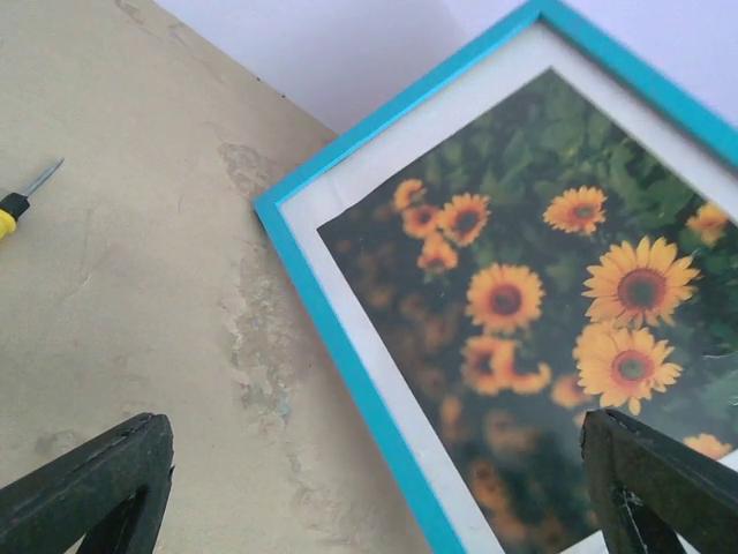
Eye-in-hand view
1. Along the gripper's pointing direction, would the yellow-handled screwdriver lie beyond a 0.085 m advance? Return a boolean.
true
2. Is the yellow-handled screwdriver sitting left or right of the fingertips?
Easy: left.
